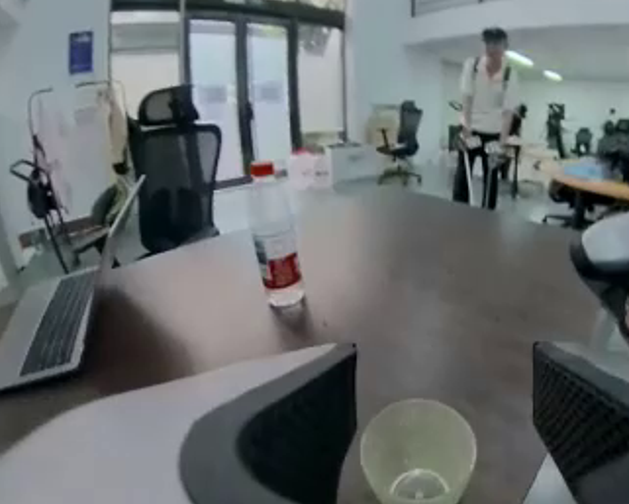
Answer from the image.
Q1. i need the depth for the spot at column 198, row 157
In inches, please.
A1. About 51.1 inches

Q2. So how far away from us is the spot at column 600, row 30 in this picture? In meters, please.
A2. About 1.830 meters

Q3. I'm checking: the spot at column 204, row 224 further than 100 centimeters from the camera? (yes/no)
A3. Yes

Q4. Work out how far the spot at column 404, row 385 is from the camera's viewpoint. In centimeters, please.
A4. About 33.2 centimeters

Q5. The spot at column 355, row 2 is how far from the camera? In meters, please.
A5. About 3.816 meters

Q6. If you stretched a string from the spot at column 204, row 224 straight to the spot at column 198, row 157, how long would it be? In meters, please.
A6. About 0.280 meters

